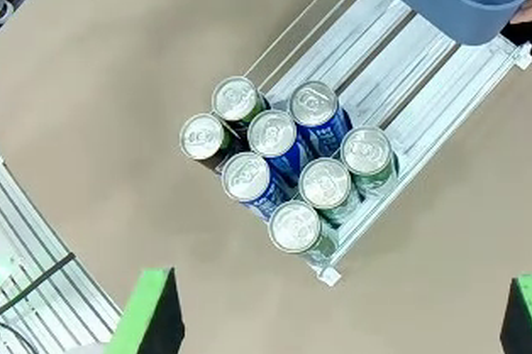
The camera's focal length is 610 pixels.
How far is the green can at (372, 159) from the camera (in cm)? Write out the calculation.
Real size: about 4.9 cm
Edges: (349, 171), (392, 149)
Apparent size = sqrt((392 - 349)^2 + (171 - 149)^2) = 48 px
Distance = focal length * real size / apparent size = 610 * 4.9 / 48 = 62.3 cm
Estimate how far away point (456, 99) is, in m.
0.75
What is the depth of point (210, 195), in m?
0.77
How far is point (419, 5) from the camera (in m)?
0.54
